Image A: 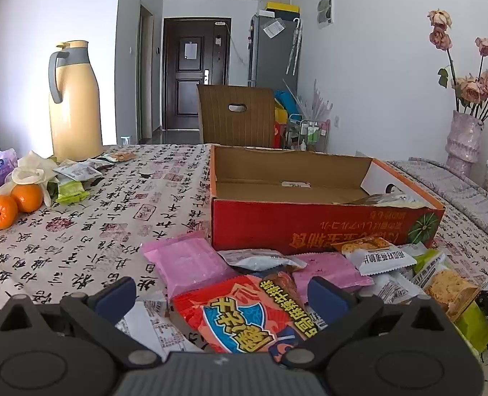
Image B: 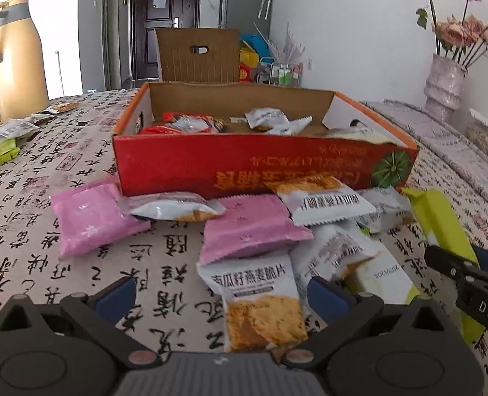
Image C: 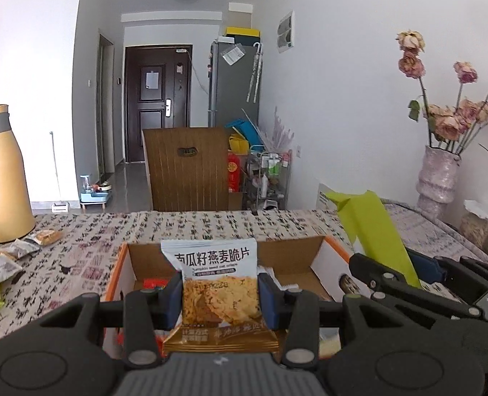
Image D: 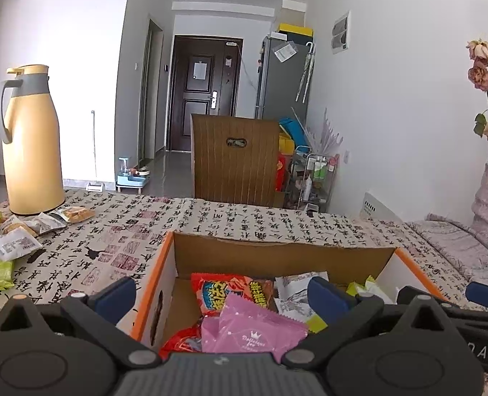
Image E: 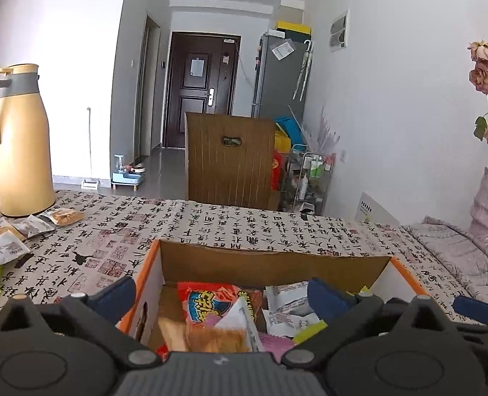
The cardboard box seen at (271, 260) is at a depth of 328 millimeters.
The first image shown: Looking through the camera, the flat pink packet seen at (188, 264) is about 247 millimeters away.
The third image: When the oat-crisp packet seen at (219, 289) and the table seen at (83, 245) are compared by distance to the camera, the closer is the oat-crisp packet.
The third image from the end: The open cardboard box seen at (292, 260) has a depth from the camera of 444 millimeters.
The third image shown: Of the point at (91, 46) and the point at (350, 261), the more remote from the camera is the point at (91, 46).
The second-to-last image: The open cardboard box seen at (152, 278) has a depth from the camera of 232 millimeters.
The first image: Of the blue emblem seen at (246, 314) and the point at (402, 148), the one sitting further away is the point at (402, 148).
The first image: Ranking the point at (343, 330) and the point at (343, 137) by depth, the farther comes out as the point at (343, 137).
